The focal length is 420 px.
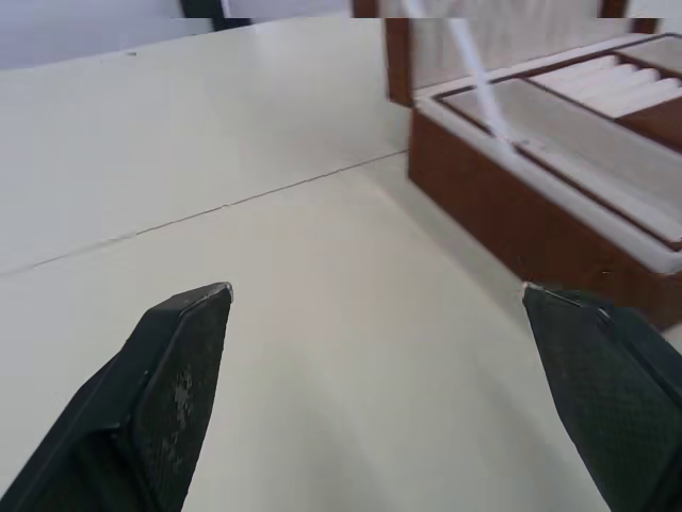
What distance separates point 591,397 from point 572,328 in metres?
0.013

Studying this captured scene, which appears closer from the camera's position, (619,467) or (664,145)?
(619,467)

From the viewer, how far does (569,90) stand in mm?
262

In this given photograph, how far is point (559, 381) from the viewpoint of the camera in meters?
0.085

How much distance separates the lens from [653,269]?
0.512 feet

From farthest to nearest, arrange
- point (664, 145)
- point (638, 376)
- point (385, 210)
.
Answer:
1. point (385, 210)
2. point (664, 145)
3. point (638, 376)

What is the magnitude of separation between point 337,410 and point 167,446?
10.4 centimetres

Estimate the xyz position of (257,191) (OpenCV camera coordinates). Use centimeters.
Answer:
(-5.9, -4.4, 29.4)

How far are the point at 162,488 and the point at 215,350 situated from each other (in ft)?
0.100

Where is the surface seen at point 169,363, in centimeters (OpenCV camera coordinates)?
(-2.7, 1.7, 6.5)

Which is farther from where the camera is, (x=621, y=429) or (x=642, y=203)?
(x=642, y=203)

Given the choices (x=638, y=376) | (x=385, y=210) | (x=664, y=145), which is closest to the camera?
(x=638, y=376)

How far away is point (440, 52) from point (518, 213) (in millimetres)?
125

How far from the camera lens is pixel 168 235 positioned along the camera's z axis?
0.870ft

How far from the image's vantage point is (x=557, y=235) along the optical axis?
7.50 inches

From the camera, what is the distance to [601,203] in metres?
0.173

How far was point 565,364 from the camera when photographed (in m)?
0.082

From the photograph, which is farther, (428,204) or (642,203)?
(428,204)

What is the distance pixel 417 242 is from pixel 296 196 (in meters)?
0.091

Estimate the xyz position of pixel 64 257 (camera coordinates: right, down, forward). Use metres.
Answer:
(-0.171, 0.001, 0.256)

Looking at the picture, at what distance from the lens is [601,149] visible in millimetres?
230

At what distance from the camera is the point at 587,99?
0.827 feet

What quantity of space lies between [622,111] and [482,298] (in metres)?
0.138
